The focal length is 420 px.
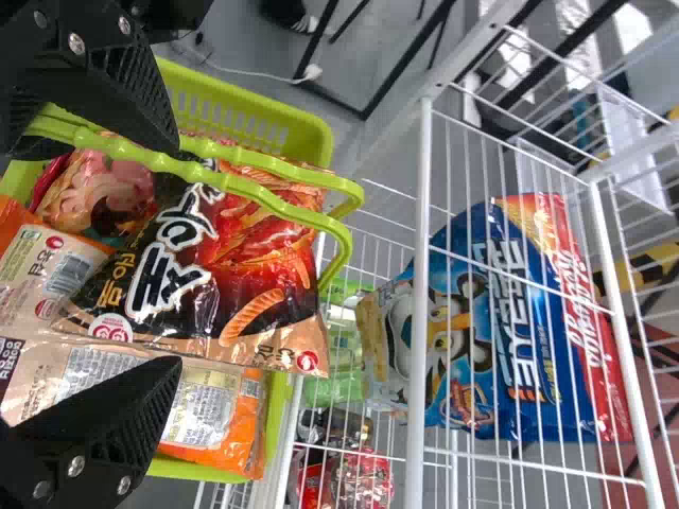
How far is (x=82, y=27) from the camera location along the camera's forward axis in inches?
4.12

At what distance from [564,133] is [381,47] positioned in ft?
4.075

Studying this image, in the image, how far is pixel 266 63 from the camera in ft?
5.288

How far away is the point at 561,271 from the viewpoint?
0.456 meters

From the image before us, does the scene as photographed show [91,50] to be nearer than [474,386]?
Yes

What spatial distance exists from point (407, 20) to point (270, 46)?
886mm

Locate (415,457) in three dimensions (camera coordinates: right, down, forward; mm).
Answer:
(48, 139, 280)

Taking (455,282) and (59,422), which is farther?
(455,282)

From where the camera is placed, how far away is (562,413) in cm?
40.7

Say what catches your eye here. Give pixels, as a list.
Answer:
- red-and-black bag [213,271]

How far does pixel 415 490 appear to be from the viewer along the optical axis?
0.888 feet

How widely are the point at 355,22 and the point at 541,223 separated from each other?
6.013ft

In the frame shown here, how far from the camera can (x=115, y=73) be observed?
0.119m

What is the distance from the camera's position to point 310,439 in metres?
0.687

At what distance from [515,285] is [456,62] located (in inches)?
9.40

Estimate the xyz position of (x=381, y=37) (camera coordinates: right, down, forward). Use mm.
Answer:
(179, -1038, 2005)

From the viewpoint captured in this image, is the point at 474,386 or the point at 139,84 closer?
the point at 139,84

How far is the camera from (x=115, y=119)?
13.7 centimetres
